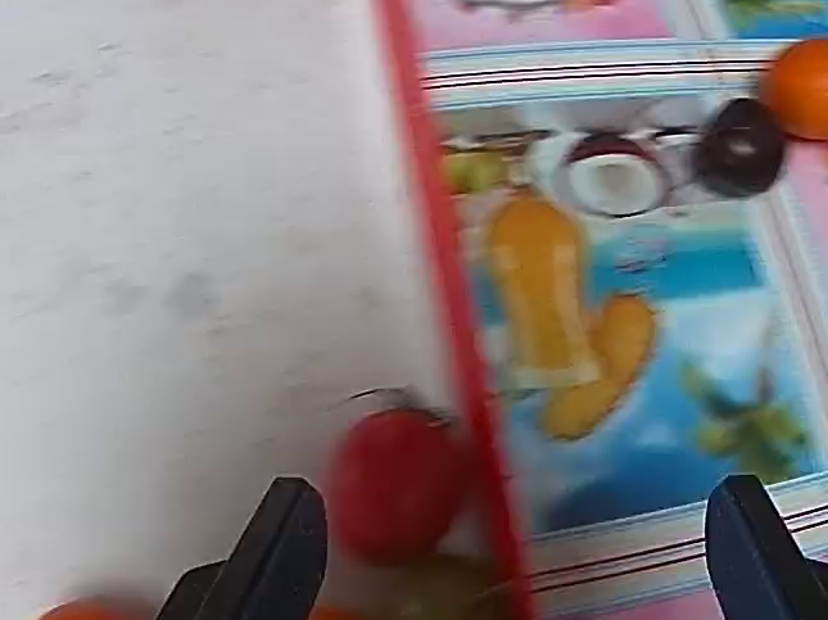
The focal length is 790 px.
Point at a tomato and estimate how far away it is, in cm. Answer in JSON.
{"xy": [399, 466], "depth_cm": 16.2}
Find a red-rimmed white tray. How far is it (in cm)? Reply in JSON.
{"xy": [100, 206], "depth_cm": 19.8}
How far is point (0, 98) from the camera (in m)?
0.205
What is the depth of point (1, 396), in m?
0.171
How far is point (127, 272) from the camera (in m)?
0.191
